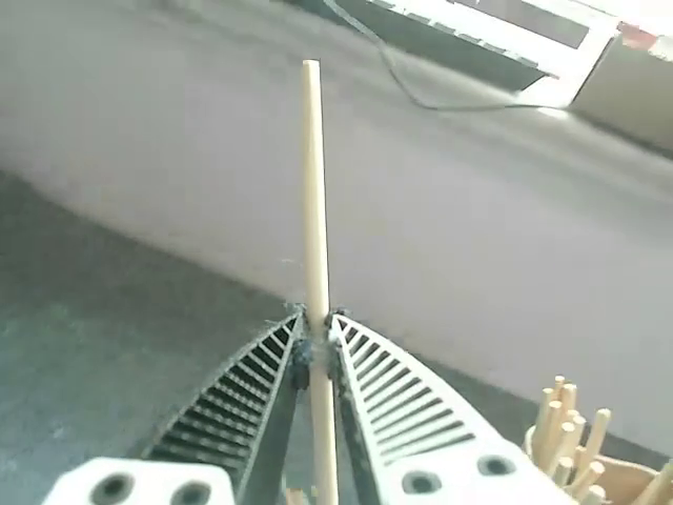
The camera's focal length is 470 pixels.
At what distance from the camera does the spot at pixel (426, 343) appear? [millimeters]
The spot at pixel (426, 343) sits about 500mm away.
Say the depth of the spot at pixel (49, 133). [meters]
I'd estimate 0.49m.
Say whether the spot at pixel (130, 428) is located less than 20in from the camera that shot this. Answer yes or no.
yes
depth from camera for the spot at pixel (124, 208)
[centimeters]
51cm, roughly.
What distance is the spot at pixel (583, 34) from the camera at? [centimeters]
I'd say 64cm.
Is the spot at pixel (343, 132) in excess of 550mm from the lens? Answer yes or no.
no
